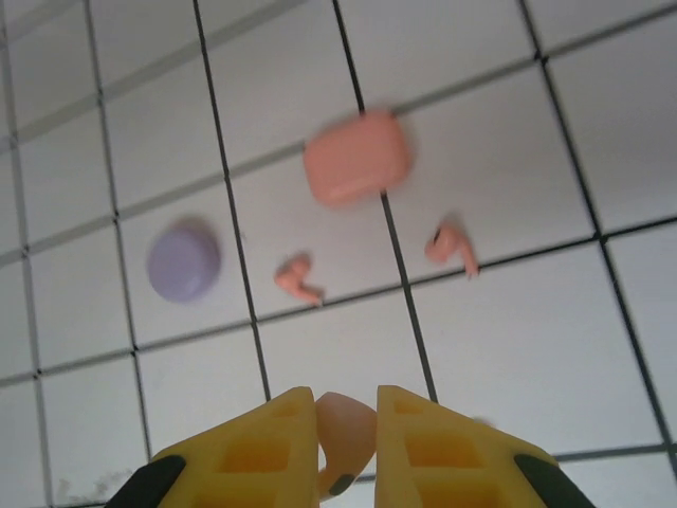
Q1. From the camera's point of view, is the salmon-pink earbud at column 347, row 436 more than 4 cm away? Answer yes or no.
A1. Yes.

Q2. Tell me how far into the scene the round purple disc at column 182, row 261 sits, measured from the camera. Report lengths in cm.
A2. The estimated depth of the round purple disc at column 182, row 261 from the camera is 26.4 cm.

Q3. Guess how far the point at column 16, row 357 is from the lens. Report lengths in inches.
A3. From the viewpoint of this photo, the point at column 16, row 357 is 13.2 in away.

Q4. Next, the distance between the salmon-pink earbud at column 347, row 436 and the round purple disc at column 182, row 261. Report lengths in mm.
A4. Measured point to point, the salmon-pink earbud at column 347, row 436 and the round purple disc at column 182, row 261 are 203 mm apart.

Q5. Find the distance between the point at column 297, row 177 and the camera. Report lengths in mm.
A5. From the lens, the point at column 297, row 177 is about 264 mm away.

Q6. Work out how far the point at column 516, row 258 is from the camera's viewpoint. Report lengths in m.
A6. Measured from the camera, the point at column 516, row 258 is 0.217 m away.

